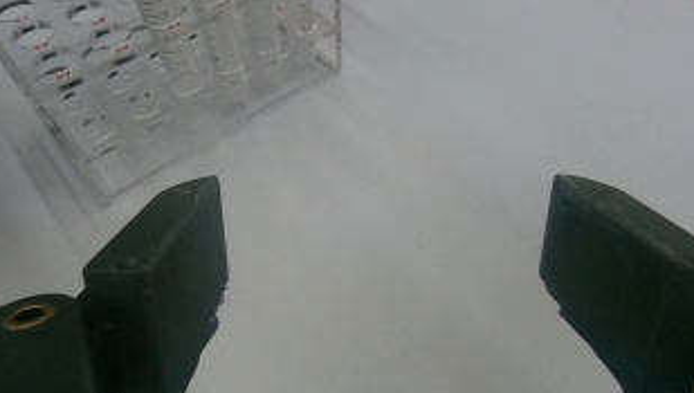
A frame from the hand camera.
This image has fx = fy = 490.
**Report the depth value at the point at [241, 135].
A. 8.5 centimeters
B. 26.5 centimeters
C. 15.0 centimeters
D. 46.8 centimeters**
B. 26.5 centimeters

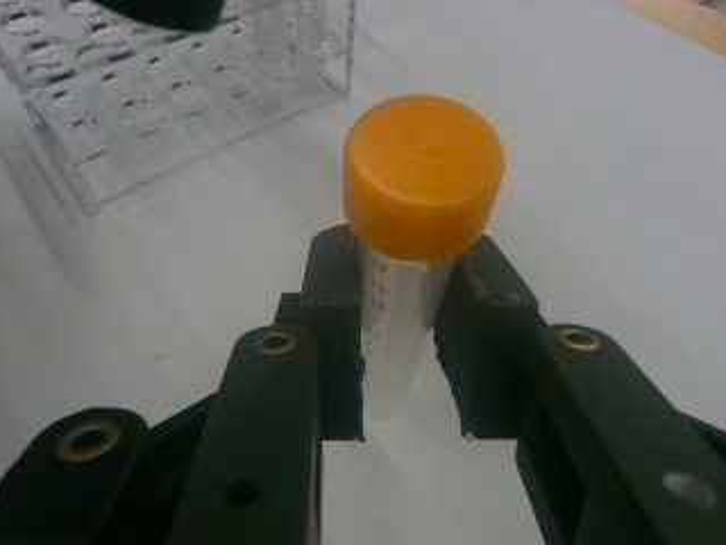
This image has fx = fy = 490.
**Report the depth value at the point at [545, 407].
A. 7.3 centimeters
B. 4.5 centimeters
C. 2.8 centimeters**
A. 7.3 centimeters

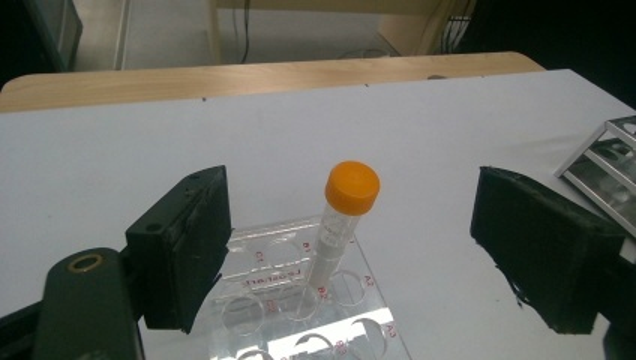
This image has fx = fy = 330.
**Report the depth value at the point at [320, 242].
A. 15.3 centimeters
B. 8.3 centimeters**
A. 15.3 centimeters

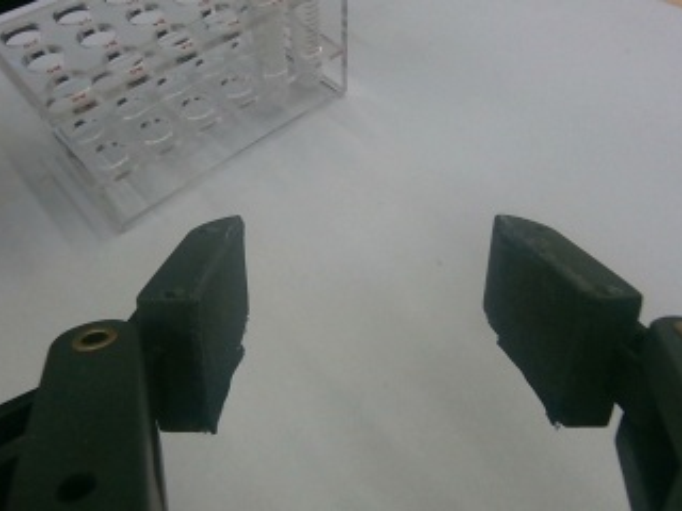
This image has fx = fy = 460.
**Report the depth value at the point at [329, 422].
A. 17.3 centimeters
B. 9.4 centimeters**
A. 17.3 centimeters

